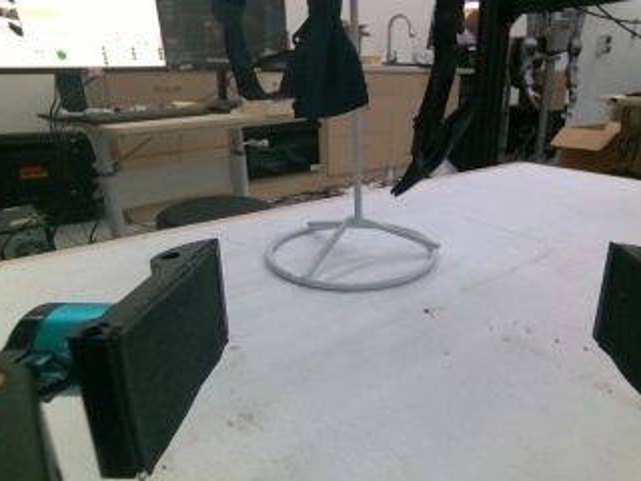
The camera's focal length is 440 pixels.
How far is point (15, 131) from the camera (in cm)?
233.5
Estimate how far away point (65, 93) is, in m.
1.486
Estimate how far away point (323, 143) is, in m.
2.959
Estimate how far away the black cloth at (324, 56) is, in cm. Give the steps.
True span ≈ 3.8 cm
Edge pixels: (287, 66), (355, 49)
Span in pixels = √((355 - 287)² + (66 - 49)²) = 70 px
Depth = focal length × true span / span in pixels = 440 × 3.8 / 70 = 23.9 cm
